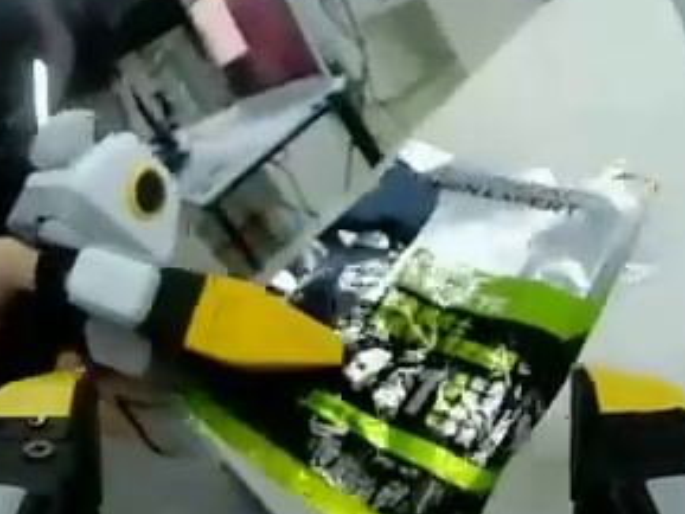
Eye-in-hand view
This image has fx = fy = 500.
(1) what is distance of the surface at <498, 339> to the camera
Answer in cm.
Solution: 13.8
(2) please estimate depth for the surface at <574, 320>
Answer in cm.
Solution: 13.1
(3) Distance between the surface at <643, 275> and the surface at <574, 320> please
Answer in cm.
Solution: 19.3
